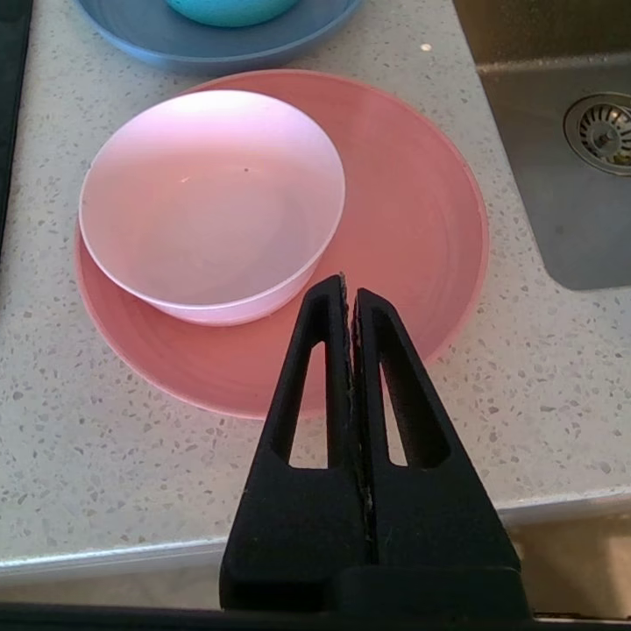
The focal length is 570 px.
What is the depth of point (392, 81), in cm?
35.9
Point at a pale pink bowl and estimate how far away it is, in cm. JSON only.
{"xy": [214, 182], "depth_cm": 31.3}
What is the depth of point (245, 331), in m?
0.29
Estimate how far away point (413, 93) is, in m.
0.35
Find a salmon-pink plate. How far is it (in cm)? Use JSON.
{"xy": [409, 248], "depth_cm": 29.2}
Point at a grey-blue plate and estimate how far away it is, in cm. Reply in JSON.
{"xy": [171, 42], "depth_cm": 36.1}
